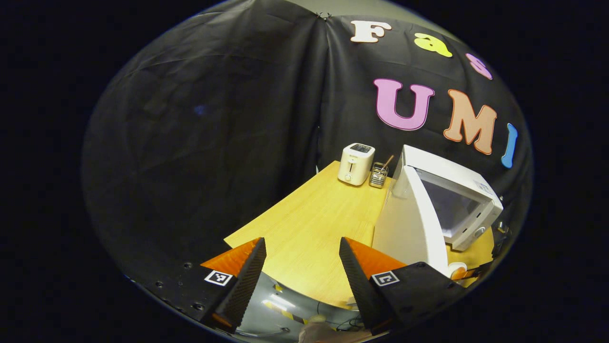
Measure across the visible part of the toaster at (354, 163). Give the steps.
Physical span ~ 13.6 cm
Edges: (340, 160), (370, 168)
Apparent span = sqrt((370 - 340)**2 + (168 - 160)**2) = 31 px
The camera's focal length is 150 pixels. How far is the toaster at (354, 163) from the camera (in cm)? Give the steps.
Distance = focal length * physical span / apparent span = 150 * 13.6 / 31 = 65.8 cm
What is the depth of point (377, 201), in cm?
56.0
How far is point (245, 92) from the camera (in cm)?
41.9
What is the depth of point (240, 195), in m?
0.551
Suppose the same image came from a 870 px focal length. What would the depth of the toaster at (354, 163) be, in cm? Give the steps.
Distance = focal length * physical span / apparent span = 870 * 13.6 / 31 = 381.7 cm
